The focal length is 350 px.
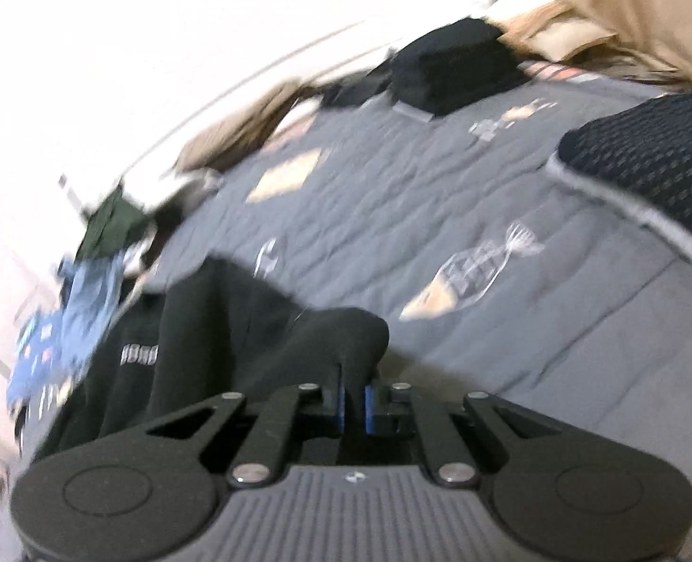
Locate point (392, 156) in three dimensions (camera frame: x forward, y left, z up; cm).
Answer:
(57.1, -7.9, 21.3)

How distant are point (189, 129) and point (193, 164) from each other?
0.433 meters

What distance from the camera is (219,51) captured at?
4.405ft

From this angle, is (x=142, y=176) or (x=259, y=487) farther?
(x=142, y=176)

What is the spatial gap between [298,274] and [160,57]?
1.655 meters

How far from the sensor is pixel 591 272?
0.718 ft

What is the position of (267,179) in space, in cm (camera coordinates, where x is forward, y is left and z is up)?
(87.9, 20.8, 26.6)

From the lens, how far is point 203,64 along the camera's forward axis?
1.363 meters

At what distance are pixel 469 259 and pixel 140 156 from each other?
72.93 inches

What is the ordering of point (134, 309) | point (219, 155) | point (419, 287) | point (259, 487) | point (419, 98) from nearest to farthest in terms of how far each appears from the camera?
point (259, 487) < point (419, 287) < point (134, 309) < point (419, 98) < point (219, 155)

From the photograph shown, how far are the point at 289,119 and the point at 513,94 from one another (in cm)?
97.7

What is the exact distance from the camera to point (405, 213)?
0.410 meters

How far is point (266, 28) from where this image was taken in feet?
4.329

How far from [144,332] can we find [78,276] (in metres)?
0.509

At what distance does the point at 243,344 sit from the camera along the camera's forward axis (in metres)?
0.320

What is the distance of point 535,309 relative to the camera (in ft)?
0.739

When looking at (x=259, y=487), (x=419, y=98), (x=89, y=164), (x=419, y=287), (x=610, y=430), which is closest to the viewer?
(x=259, y=487)

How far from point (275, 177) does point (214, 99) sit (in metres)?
0.973

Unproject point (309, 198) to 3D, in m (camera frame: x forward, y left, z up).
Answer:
(0.610, 0.064, 0.146)

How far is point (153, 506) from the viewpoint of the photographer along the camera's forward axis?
0.045 metres

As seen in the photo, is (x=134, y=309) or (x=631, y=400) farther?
(x=134, y=309)

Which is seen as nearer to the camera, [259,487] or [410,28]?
[259,487]

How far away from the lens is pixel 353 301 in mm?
344
